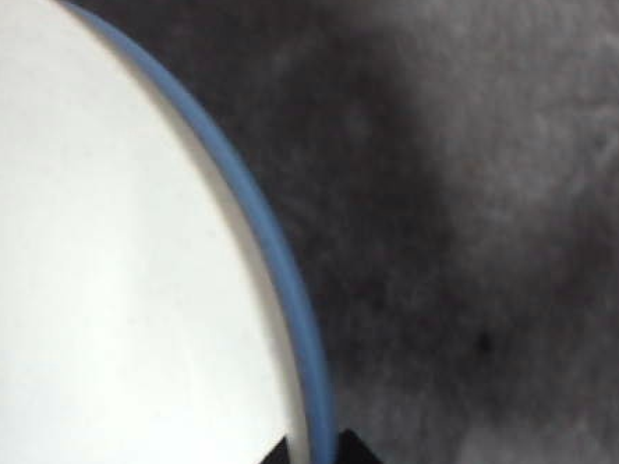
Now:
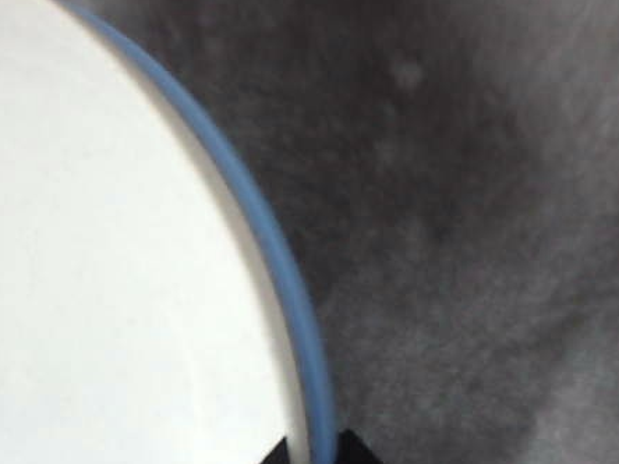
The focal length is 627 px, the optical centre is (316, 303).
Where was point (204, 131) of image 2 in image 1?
moved
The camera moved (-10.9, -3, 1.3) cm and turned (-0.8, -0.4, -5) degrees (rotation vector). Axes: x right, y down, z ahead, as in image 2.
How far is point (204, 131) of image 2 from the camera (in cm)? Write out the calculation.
In image 1: it moved, so can't triangulate
Depth by eye ≈ 12.1 cm
